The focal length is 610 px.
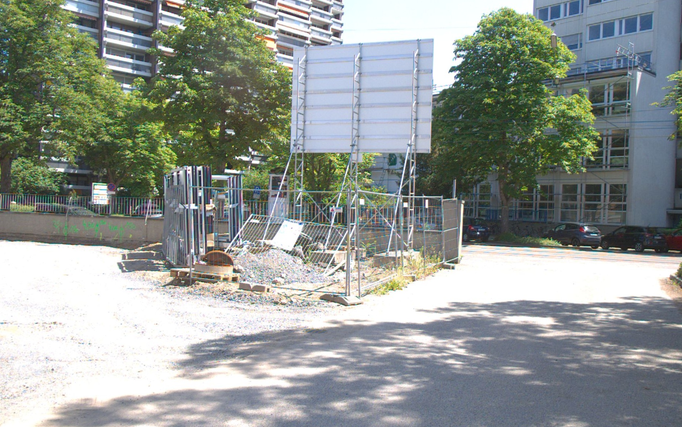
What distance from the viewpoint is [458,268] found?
17.8 metres

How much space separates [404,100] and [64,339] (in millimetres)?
14267

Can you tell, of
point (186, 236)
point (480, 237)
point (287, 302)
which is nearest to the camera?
point (287, 302)

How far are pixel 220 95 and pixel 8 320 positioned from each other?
17.3 m

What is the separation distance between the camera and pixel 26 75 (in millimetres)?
32171

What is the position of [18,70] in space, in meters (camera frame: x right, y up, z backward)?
(-16.06, 6.78, -30.66)

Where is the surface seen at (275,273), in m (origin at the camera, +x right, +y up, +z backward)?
(-1.46, -1.28, -13.63)

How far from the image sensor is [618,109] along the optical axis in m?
43.5

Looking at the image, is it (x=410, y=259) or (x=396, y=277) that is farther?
(x=410, y=259)

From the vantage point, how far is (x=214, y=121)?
2528 centimetres

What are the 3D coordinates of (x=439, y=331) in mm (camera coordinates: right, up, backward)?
(1392, -1582, -8584)

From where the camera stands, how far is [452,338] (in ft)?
26.2

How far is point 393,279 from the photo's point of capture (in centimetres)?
1362

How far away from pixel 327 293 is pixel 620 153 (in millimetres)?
45954

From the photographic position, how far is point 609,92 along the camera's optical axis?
43626mm

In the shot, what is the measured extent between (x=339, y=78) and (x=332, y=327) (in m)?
13.4

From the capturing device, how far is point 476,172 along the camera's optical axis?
43.2 m

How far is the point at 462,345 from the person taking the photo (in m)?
7.68

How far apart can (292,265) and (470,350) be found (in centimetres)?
833

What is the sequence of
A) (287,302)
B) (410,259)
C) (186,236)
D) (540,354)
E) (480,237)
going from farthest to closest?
(480,237) → (410,259) → (186,236) → (287,302) → (540,354)

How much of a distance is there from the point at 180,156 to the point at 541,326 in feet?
189

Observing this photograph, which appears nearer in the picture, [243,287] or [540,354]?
[540,354]

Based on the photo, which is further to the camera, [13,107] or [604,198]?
[604,198]
